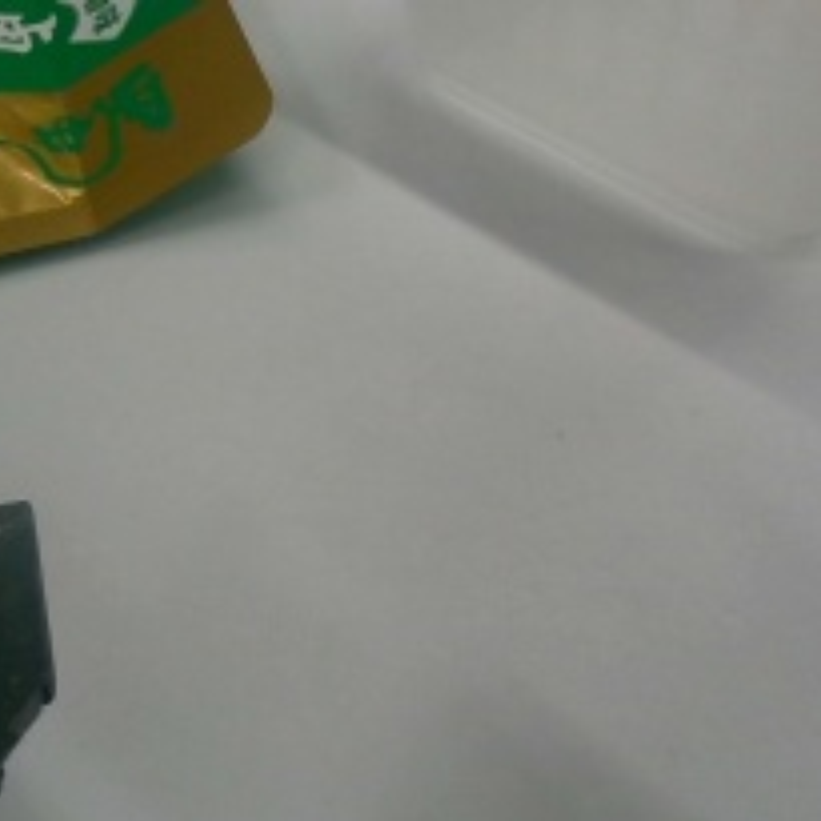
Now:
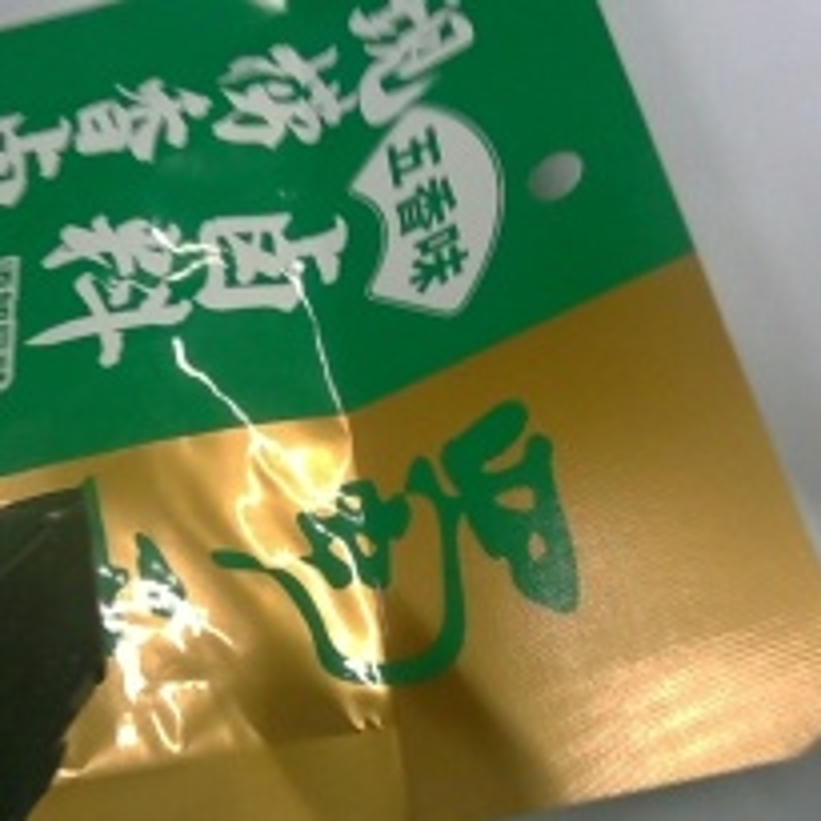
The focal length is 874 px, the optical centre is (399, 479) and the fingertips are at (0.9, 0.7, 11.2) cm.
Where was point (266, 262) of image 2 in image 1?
[8, 33]
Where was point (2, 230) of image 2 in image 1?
out of view
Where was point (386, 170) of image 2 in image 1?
out of view
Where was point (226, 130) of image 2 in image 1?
out of view
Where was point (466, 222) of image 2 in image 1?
[120, 2]
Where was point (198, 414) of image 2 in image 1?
out of view
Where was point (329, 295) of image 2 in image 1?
[48, 46]
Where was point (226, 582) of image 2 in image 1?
out of view
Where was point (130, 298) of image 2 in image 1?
out of view
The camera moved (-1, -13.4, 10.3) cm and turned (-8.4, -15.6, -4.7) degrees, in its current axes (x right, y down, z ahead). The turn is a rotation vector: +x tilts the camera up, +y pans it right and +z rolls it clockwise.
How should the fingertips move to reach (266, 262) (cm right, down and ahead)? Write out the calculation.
Same point in image 1: (8, 33)
Lens distortion: small
Without the rotation = (8, 33) rotated by (8.4, 15.6, 4.7) degrees = (289, -122)
Parallax in y = -122 - 262 = -384 px
Pixels from centre = -122 - 479 = -601 px
Depth = (focal length × move down - pixels from centre × move ahead) / parallax = (874 × (-13.4) - (-601) × 10.3) / (-384) = (-11711.6 - (-6190.3)) / (-384) = -5521.3 / (-384) = 14.4 cm
Right of the camera = (x - centre x) × depth / focal length = (266 - 399) × 14.4 / 874 = -2.2 cm
Down from the camera = (y - centre y) × depth / focal length = (262 - 479) × 14.4 / 874 = -3.6 cm
From the fingertips = (right, down, depth) - fingertips = (-2.2, -3.6, 14.4) - (0.9, 0.7, 11.2) = (-3.1, -4.3, 3.2) cm
Between the fingers? no
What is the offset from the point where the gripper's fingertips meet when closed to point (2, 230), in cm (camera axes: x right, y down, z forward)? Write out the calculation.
Same point in image 1: out of view, so can't triangulate
Estimated depth ≈ 15.0 cm
Right of the camera = (x - centre x) × depth / focal length = (2 - 399) × 15.0 / 874 = -6.8 cm
Down from the camera = (y - centre y) × depth / focal length = (230 - 479) × 15.0 / 874 = -4.3 cm
From the fingertips = (right, down, depth) - fingertips = (-6.8, -4.3, 15.0) - (0.9, 0.7, 11.2) = (-7.7, -5.0, 3.8) cm
Between the fingers? no
